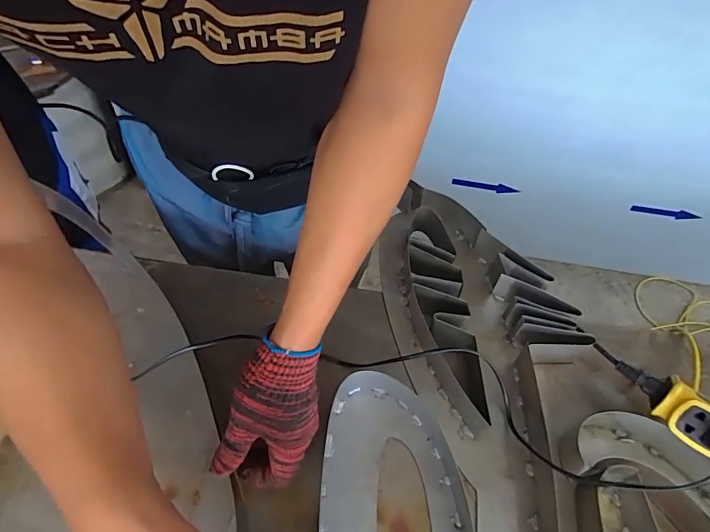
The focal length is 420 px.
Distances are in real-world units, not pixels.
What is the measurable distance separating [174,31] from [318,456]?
389 mm

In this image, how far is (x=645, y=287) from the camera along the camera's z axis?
1467 mm

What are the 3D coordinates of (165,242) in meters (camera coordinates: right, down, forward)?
(-0.717, -0.087, 1.640)

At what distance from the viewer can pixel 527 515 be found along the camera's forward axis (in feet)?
1.356

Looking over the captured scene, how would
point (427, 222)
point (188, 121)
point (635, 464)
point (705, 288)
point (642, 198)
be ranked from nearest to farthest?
point (188, 121), point (635, 464), point (427, 222), point (705, 288), point (642, 198)

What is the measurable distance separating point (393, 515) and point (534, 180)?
2.103m

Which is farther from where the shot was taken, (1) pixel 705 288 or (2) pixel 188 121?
(1) pixel 705 288

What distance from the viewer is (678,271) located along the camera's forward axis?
1676mm

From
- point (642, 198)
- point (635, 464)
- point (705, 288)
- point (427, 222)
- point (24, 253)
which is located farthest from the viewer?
point (642, 198)

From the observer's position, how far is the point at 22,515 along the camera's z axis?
419mm

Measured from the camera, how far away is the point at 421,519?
1.344ft

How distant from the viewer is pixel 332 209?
0.358 metres

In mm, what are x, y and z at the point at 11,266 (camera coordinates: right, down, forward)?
(-227, 1, 290)

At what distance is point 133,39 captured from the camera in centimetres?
25.3

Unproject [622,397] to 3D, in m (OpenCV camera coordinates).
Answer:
(0.312, 0.154, 0.480)

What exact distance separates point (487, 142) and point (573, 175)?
2.029ft

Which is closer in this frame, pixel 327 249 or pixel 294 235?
pixel 327 249

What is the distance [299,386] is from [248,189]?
0.267m

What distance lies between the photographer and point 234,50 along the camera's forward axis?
0.863 ft

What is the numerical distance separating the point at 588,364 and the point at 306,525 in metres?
0.375

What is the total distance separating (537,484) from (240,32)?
18.63 inches

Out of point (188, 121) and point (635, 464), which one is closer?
point (188, 121)

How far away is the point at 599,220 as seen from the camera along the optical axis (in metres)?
1.932
